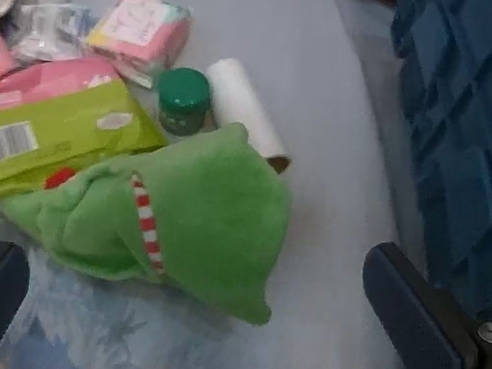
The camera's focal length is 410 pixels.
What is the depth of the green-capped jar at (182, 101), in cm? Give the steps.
Actual size: about 4.2 cm
Endpoints: (158, 104), (211, 99)
Size in pixels = sqrt((211 - 158)^2 + (104 - 99)^2) = 53 px
Depth = focal length * actual size / size in pixels = 410 * 4.2 / 53 = 32.5 cm
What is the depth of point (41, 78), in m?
0.310
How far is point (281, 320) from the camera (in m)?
0.258
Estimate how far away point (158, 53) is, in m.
0.341
